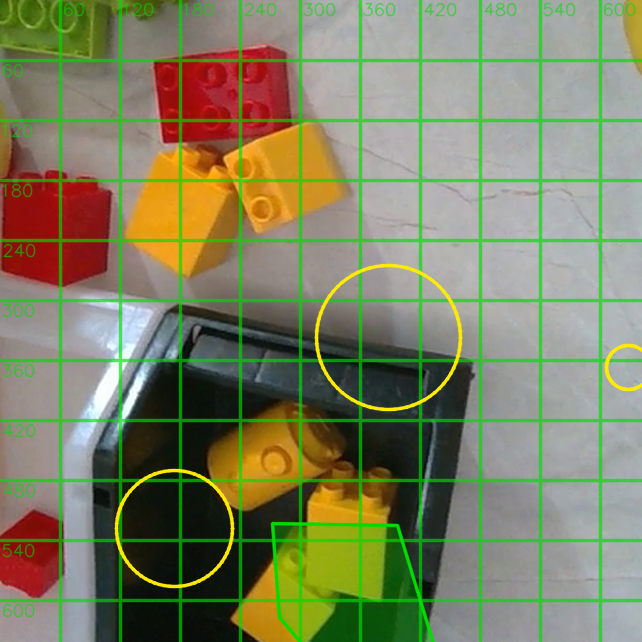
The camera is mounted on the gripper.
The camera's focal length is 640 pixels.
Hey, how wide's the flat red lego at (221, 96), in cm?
3.1 cm

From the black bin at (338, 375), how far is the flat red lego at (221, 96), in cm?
11.3 cm

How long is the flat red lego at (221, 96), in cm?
5.1 cm

